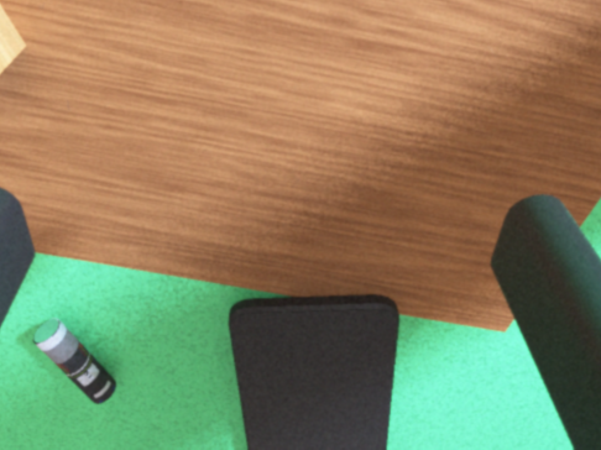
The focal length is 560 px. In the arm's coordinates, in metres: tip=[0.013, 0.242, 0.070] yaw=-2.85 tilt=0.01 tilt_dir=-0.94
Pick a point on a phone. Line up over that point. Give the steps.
Phone: pixel (315, 370)
Where the gripper would land: (265, 17)
Gap right in the picture ≈ 0.026 m
Gap up in the picture ≈ -0.171 m
Picture right, in the arm's axes = (cos(yaw), sin(yaw)) = (cos(-2.85), sin(-2.85)) = (-0.958, -0.287)
Picture up, in the arm's axes = (-sin(yaw), cos(yaw)) = (0.287, -0.958)
Move = gap right × picture right + gap up × picture up = 0.026 × (-0.958, -0.287) + (-0.171) × (0.287, -0.958) = (-0.074, 0.156) m
Target = tip + move = (0.013, 0.242) + (-0.074, 0.156) = (-0.061, 0.398) m
Distance to move = √((-0.074)² + 0.156²) = 0.173 m
Lined up already (within 0.02 m)? 0.173 ≥ 0.02, so no
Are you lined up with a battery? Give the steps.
Battery: pixel (74, 360)
Where the gripper would land: (265, 17)
Gap right in the picture ≈ -0.087 m
Gap up in the picture ≈ -0.163 m
Picture right, in the arm's axes = (cos(yaw), sin(yaw)) = (cos(-2.85), sin(-2.85)) = (-0.958, -0.287)
Picture up, in the arm's axes = (-sin(yaw), cos(yaw)) = (0.287, -0.958)
Move = gap right × picture right + gap up × picture up = -0.087 × (-0.958, -0.287) + (-0.163) × (0.287, -0.958) = (0.037, 0.181) m
Target = tip + move = (0.013, 0.242) + (0.037, 0.181) = (0.050, 0.423) m
Distance to move = √(0.037² + 0.181²) = 0.185 m
Lined up (within 0.02 m)? 0.185 ≥ 0.02, so no
